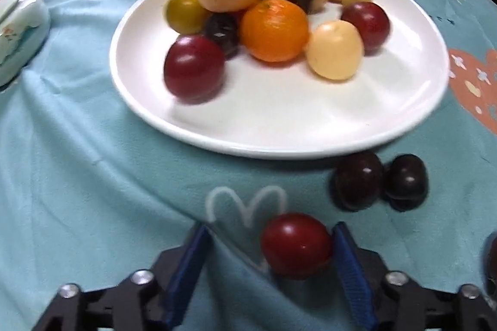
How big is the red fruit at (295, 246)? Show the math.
Physical size ≈ 3.1 cm
Edges: (261, 246), (331, 246)
Size in pixels = 331 - 261 = 70 px
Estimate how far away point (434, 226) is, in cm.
13.0
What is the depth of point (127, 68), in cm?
14.8
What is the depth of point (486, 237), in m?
0.12
